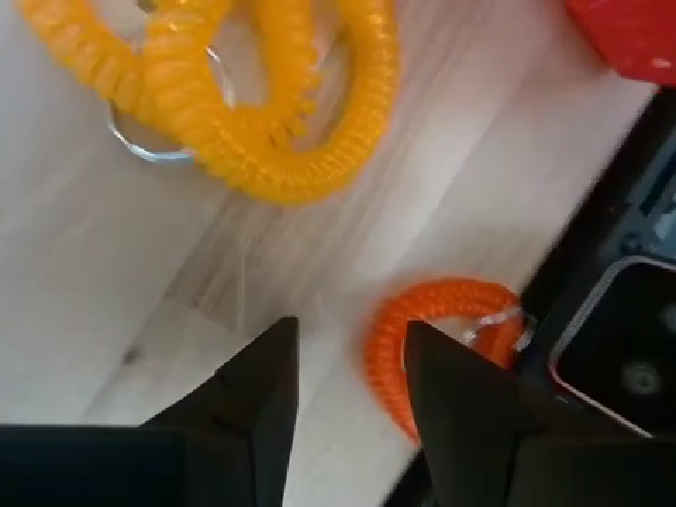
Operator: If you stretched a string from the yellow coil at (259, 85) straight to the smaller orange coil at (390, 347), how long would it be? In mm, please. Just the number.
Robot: 74
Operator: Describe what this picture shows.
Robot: A black gripper hovers over a pale wood-grain surface with a yellow-orange spiral cord and a redder orange one, each with metal parts, beside a red object and a dark device at the right edge.
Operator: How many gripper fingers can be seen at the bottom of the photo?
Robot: Two gripper fingers can be seen.
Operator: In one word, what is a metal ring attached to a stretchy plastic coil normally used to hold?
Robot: Keys
